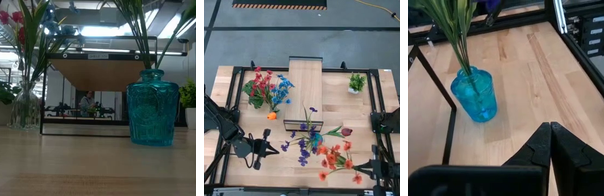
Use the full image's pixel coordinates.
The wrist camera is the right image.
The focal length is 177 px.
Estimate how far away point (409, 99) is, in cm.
40.6
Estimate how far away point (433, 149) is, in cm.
30.6
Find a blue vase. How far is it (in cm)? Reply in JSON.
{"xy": [475, 101], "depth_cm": 29.5}
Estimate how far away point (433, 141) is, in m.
0.318
